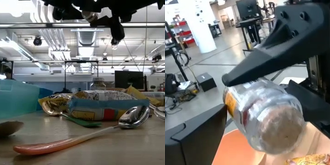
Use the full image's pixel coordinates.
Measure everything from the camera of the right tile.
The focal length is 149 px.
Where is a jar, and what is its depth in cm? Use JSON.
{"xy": [266, 116], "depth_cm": 7.6}
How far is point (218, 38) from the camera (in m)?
5.963
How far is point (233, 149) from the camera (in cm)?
41.7
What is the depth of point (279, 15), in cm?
12.5
